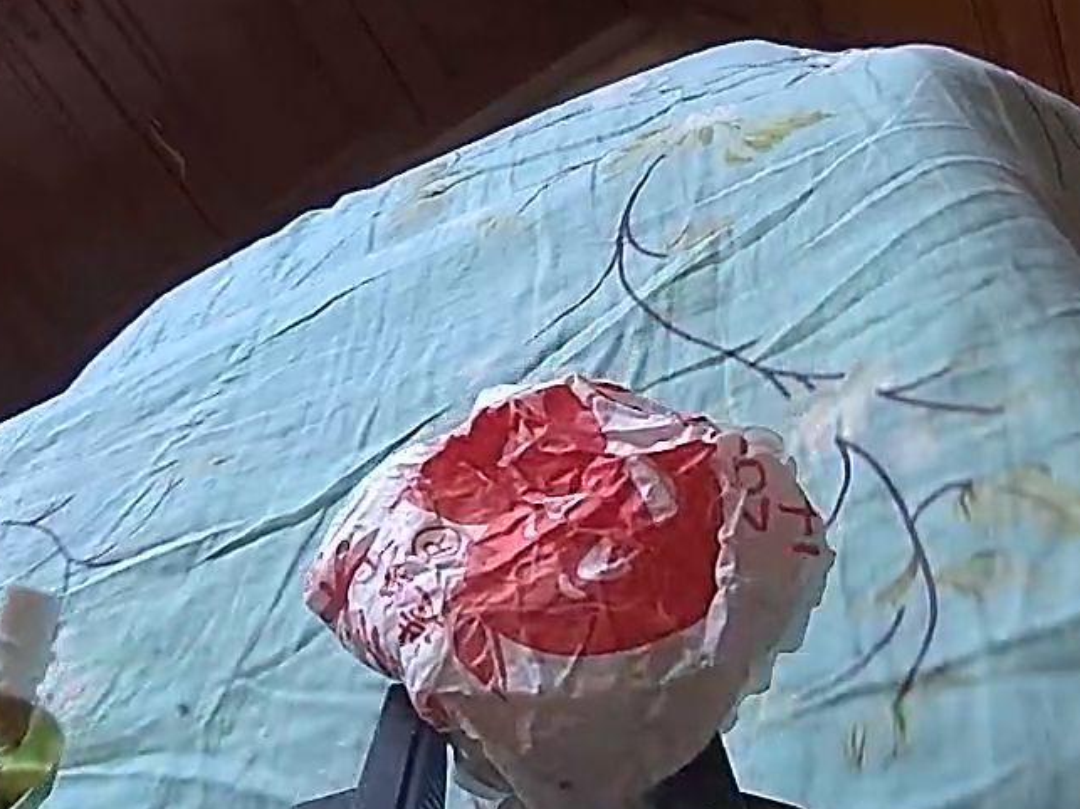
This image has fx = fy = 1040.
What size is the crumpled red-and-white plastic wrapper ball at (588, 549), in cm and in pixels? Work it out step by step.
True size ≈ 4.4 cm
Endpoints: (450, 739), (689, 413)
Size in pixels = √((689 − 450)² + (739 − 413)²) = 404 px
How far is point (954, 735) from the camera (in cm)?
15.0
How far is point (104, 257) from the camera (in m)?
1.416
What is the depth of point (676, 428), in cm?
11.5
